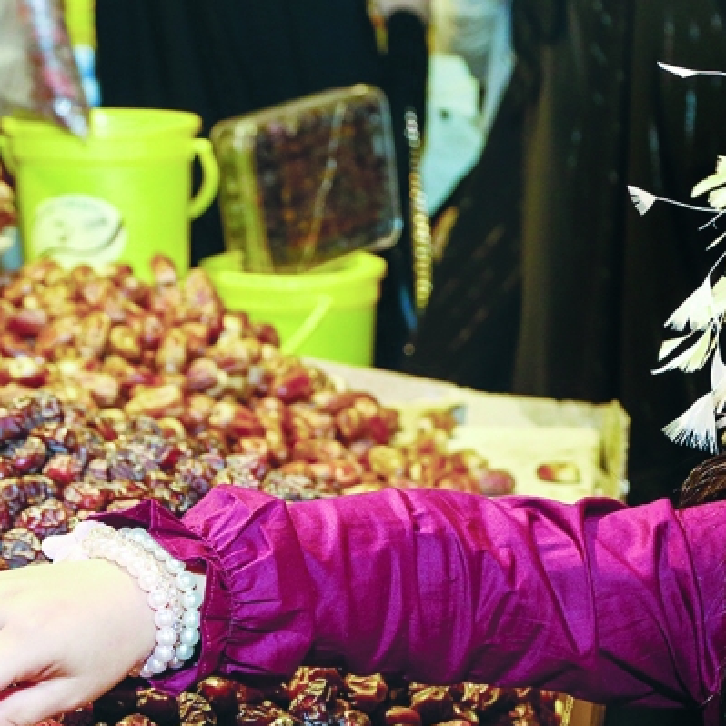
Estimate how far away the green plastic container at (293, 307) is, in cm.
290.2
